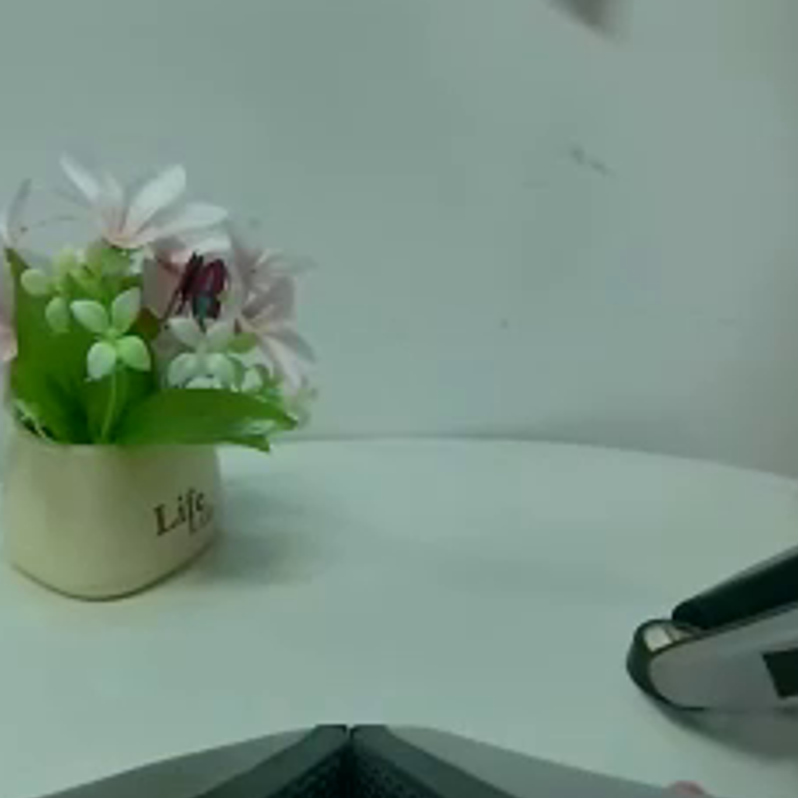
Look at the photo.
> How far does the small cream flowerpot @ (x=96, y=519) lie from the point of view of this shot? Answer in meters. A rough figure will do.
0.23 meters.
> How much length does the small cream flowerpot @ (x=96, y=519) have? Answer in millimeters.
108 millimeters.
